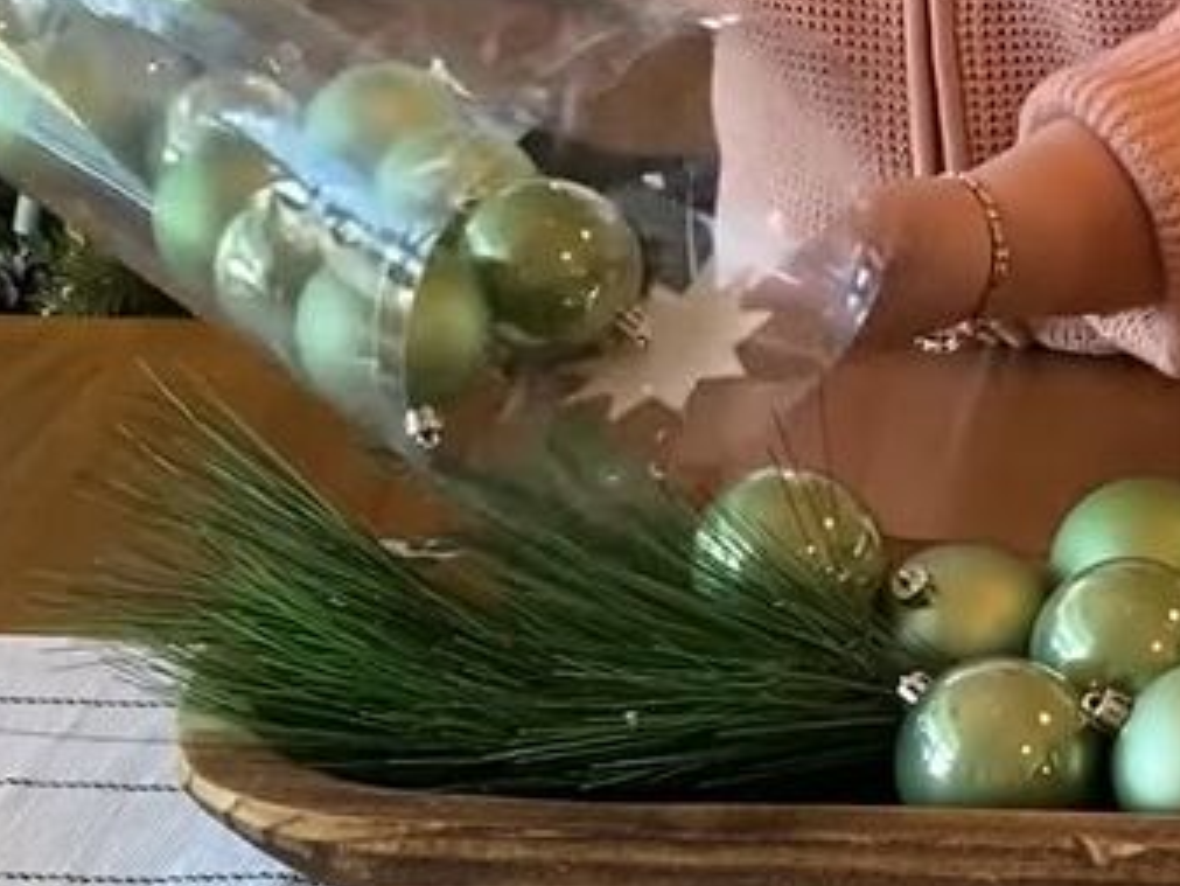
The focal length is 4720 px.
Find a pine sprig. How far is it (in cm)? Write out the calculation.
Pixel: (491, 635)
Endpoints: (106, 565), (898, 712)
Size in the image = sqrt((898 - 106)^2 + (712 - 565)^2) = 806 px
True size ≈ 22.9 cm
Distance = focal length * true size / size in the image = 4720 * 22.9 / 806 = 134.1 cm
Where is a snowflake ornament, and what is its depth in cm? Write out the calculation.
Pixel: (674, 351)
Endpoints: (575, 400), (761, 309)
Size in the image = sqrt((761 - 575)^2 + (400 - 309)^2) = 207 px
True size ≈ 6.1 cm
Distance = focal length * true size / size in the image = 4720 * 6.1 / 207 = 139.1 cm
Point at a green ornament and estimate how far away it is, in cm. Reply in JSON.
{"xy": [78, 110], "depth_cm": 142.1}
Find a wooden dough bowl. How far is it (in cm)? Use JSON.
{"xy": [1080, 873], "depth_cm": 127.8}
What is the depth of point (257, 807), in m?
1.309
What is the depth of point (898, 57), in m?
1.846
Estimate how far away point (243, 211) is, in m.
1.376
